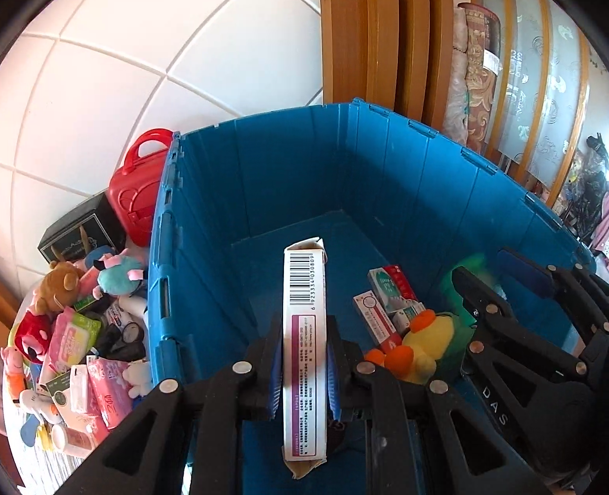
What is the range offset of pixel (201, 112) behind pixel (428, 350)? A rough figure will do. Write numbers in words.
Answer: two hundred ninety-six millimetres
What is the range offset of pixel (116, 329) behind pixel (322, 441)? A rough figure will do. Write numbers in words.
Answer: two hundred ninety-four millimetres
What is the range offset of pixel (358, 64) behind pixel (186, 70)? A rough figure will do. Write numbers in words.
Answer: seventy-seven millimetres
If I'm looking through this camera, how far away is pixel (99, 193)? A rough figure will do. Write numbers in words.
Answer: five hundred nineteen millimetres
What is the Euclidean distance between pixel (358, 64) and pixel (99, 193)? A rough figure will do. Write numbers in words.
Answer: eight hundred forty-eight millimetres
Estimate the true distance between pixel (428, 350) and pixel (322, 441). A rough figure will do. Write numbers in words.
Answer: two hundred forty-six millimetres
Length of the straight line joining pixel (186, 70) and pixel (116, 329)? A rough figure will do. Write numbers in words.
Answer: six hundred fifty-four millimetres
